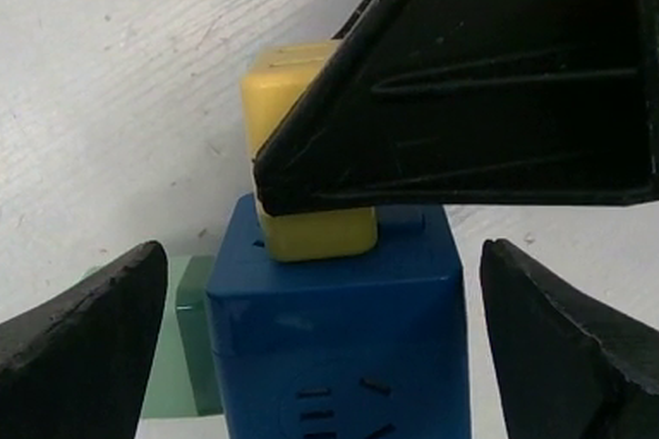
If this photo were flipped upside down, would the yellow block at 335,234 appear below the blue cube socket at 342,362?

yes

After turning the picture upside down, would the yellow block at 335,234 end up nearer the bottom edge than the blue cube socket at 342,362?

yes

